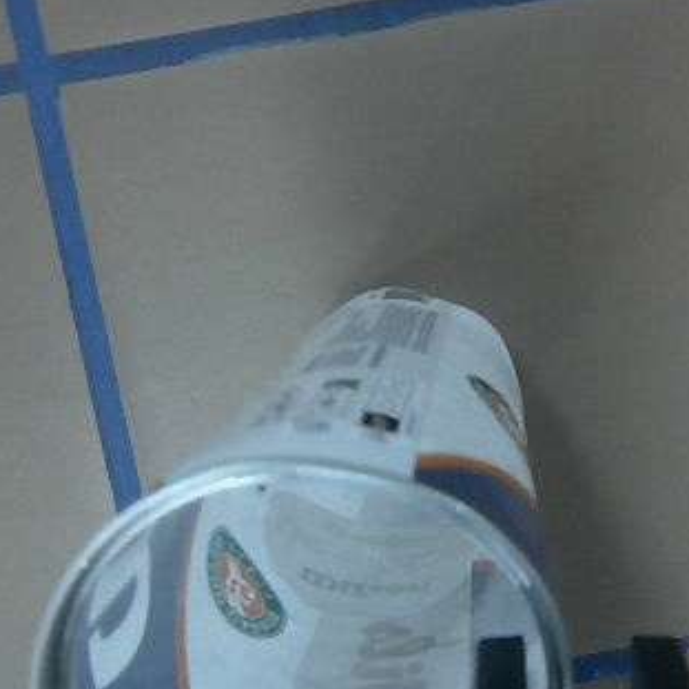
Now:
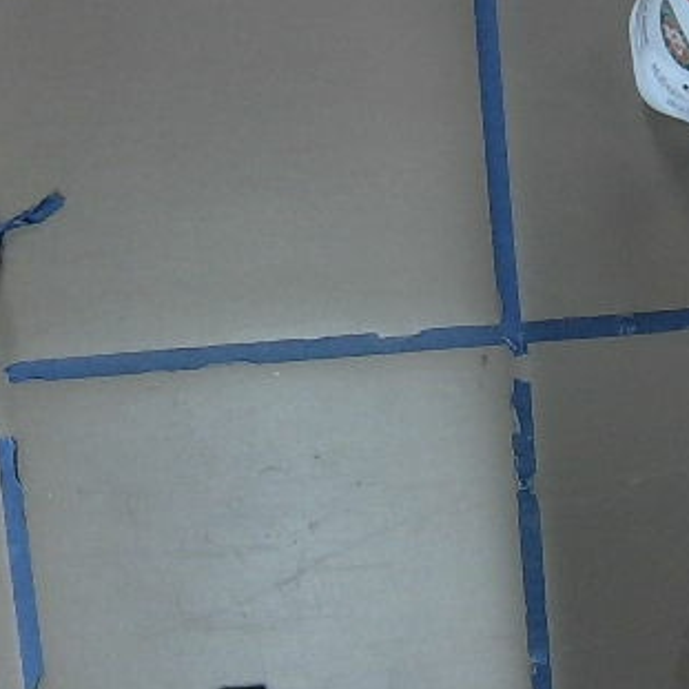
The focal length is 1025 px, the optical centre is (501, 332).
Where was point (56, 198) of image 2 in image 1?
out of view
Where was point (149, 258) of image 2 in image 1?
out of view
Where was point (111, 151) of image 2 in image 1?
out of view
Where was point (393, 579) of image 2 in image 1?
out of view
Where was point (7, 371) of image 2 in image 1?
out of view
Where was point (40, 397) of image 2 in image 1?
out of view
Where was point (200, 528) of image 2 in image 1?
out of view
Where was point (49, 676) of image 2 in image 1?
out of view
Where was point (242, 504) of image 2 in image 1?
out of view
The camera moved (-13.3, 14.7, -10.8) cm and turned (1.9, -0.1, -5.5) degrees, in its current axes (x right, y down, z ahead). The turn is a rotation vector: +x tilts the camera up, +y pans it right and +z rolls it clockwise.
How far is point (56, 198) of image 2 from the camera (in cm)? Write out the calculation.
Same point in image 1: out of view, so can't triangulate
Depth by eye ≈ 46.6 cm
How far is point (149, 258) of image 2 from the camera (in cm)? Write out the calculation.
Same point in image 1: out of view, so can't triangulate
Depth by eye ≈ 46.9 cm
